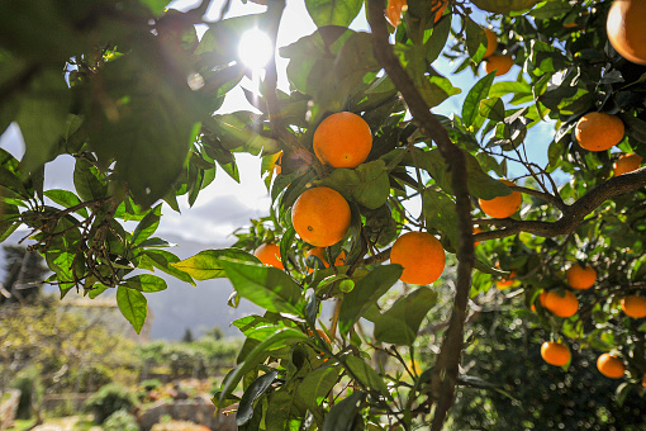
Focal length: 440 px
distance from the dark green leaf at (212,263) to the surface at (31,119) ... 33.0 centimeters
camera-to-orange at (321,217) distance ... 55.2 centimeters
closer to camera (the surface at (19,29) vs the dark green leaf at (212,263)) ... The surface at (19,29)
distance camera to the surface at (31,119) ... 29.7 centimeters
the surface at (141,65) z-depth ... 35.9 centimeters
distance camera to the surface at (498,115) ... 77.9 centimeters
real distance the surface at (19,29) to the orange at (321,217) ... 35.4 centimeters
